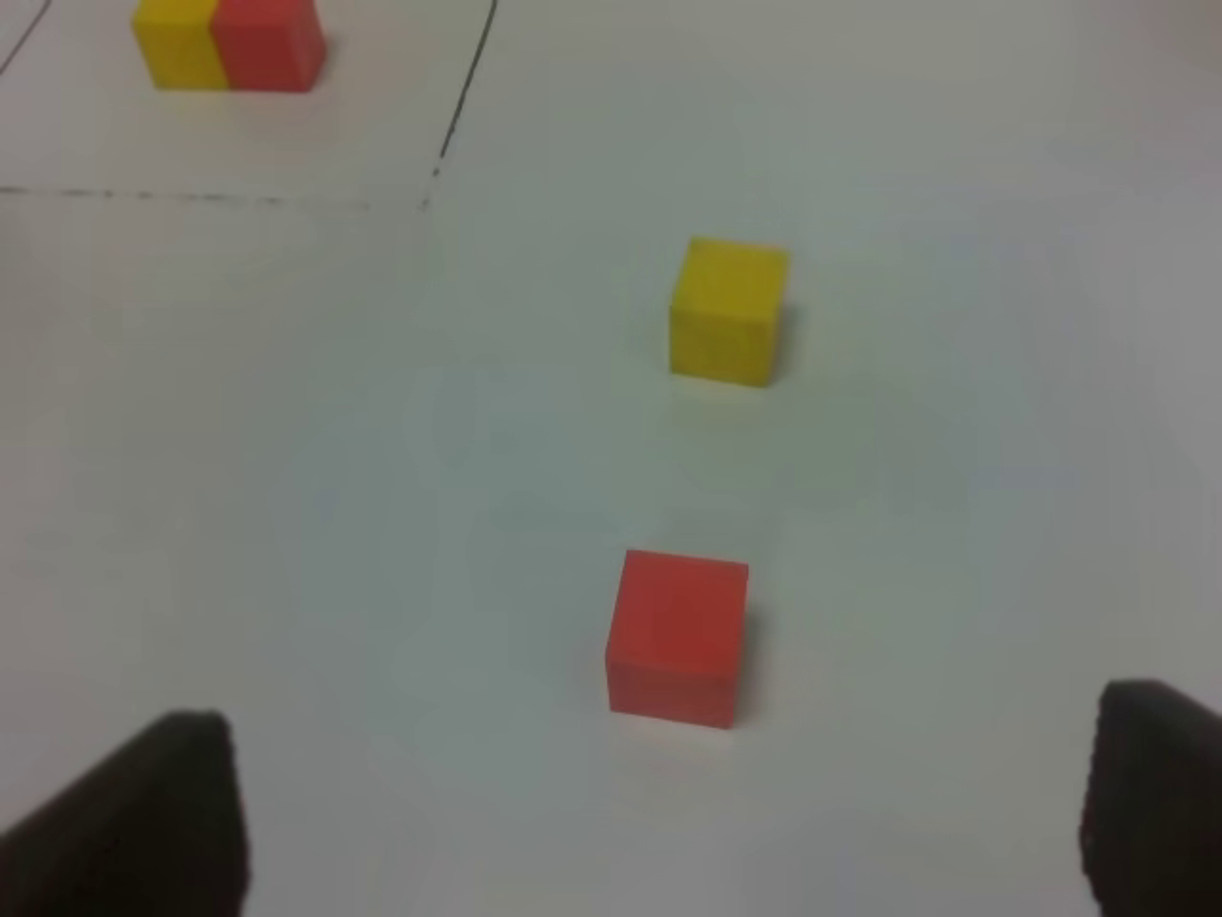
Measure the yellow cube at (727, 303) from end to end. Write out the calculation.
Actual size ≈ 5.4 cm
Opposite edges: (716, 380), (736, 244)
Size in pixels = sqrt((736 - 716)^2 + (380 - 244)^2) = 137 px
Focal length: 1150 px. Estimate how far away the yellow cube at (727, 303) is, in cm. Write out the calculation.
Distance from the camera = focal length * actual size / size in pixels = 1150 * 5.4 / 137 = 45.3 cm
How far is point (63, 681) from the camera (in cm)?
39.3
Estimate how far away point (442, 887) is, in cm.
34.6
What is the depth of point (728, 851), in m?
0.35
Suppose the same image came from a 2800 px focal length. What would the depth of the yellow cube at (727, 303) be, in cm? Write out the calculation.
Distance from the camera = focal length * actual size / size in pixels = 2800 * 5.4 / 137 = 110.4 cm
